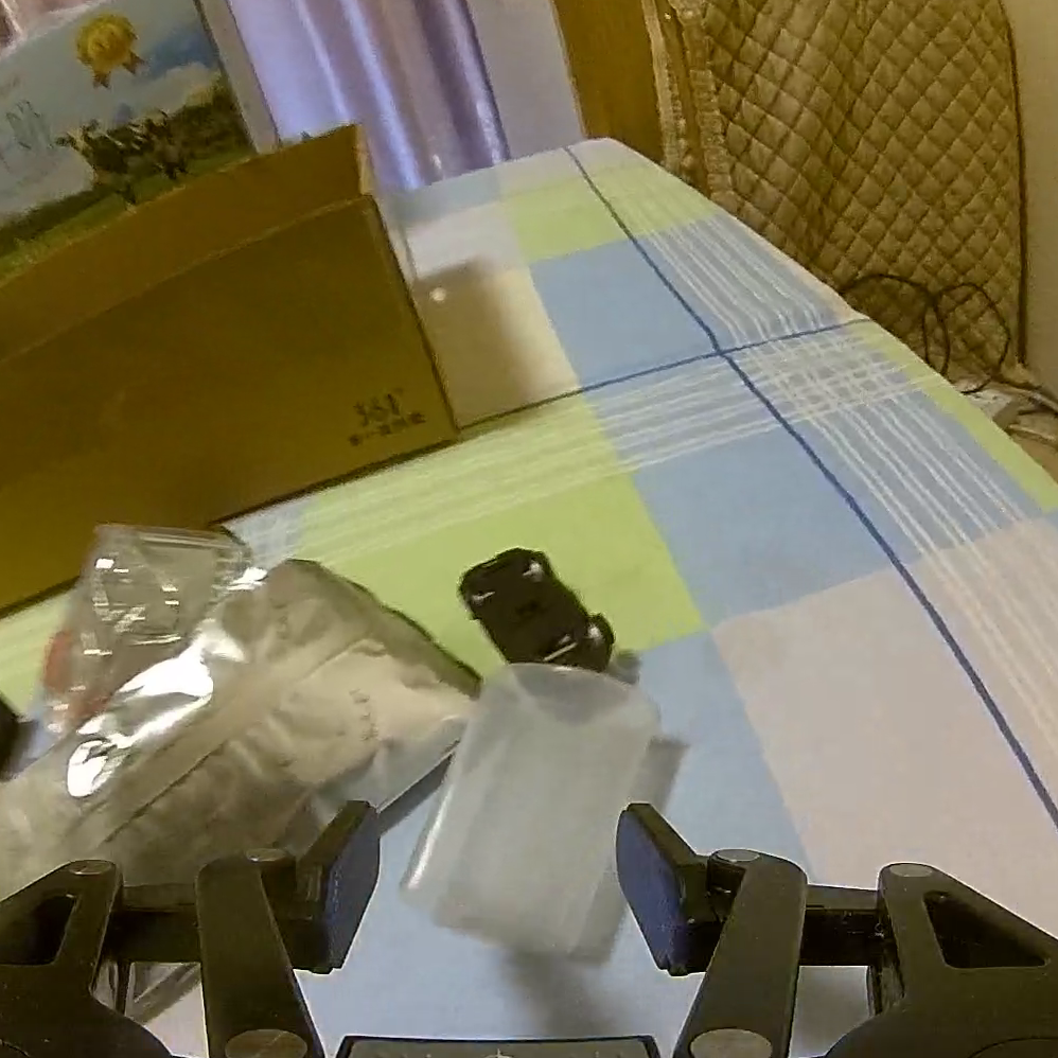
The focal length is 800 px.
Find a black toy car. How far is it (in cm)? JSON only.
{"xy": [538, 609], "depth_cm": 26.0}
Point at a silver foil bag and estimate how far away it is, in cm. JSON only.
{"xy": [246, 725], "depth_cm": 22.2}
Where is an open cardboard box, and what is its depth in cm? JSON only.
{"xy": [161, 397], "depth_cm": 32.4}
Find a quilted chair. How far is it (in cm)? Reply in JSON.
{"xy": [840, 100], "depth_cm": 59.9}
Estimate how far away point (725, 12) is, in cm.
54.2
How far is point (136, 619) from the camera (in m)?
0.218
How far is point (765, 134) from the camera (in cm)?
61.9
